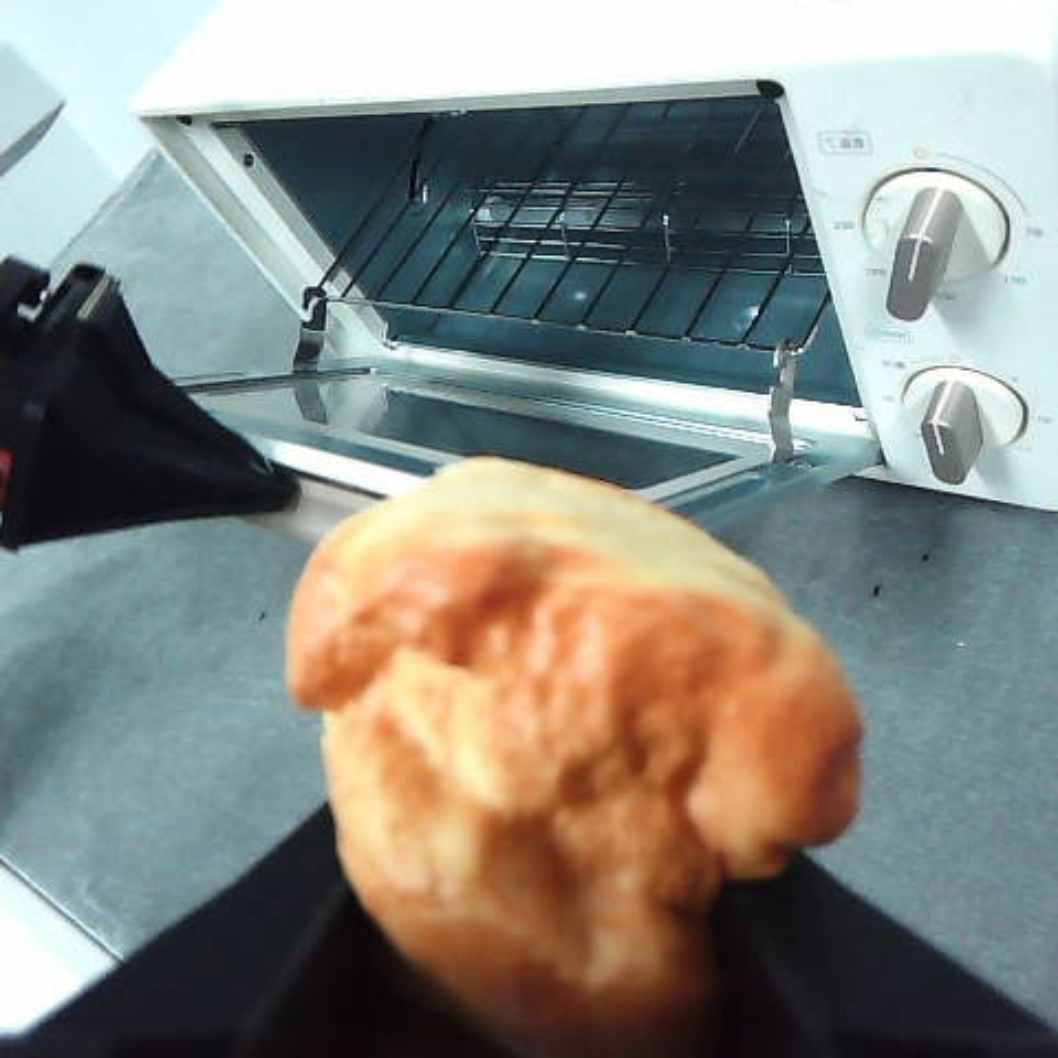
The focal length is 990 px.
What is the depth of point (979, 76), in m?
0.22
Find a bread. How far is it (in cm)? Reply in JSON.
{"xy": [569, 750], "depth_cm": 7.7}
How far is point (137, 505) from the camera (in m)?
0.34
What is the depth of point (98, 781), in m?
0.49
